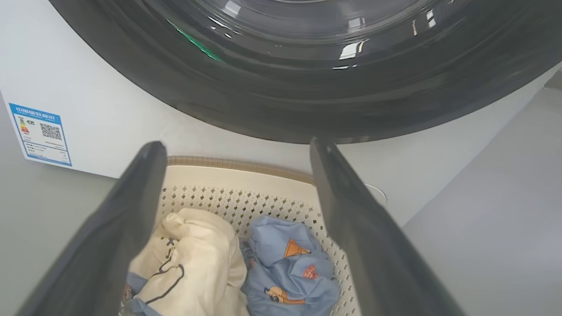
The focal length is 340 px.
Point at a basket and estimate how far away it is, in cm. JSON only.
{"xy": [243, 192], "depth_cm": 45.7}
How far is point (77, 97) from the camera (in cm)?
40.4
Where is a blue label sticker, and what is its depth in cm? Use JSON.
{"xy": [39, 125], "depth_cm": 44.4}
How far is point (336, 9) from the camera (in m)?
0.332
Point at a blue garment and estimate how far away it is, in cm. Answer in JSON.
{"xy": [292, 288], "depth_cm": 39.1}
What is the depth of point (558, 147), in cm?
91.8
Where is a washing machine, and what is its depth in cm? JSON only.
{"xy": [243, 0], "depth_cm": 33.5}
